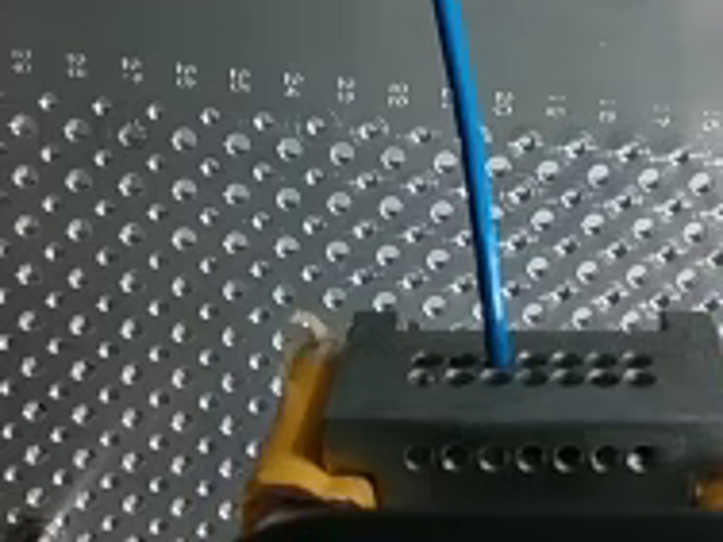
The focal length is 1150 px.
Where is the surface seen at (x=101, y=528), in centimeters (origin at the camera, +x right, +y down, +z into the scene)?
(-10.9, 10.9, 51.7)

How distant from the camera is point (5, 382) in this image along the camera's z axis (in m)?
0.497

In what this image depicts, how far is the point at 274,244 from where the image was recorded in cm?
46.4

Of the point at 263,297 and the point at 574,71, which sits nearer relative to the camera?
the point at 574,71

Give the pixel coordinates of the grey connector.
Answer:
(532, 409)

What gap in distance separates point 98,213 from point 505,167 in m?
0.160

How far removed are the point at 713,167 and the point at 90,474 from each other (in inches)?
11.30

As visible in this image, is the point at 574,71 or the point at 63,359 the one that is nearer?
the point at 574,71

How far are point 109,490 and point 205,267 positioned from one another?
110mm

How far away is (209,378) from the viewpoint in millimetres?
487

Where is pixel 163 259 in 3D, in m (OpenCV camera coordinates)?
(-0.078, -0.005, 0.473)

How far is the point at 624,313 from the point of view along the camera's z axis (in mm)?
457

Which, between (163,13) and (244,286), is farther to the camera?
(244,286)

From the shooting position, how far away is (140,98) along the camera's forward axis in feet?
1.475

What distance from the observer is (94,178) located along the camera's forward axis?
463 millimetres

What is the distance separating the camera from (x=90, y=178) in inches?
18.24

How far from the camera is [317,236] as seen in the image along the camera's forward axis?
460 millimetres

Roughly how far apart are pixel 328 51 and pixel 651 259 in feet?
0.488
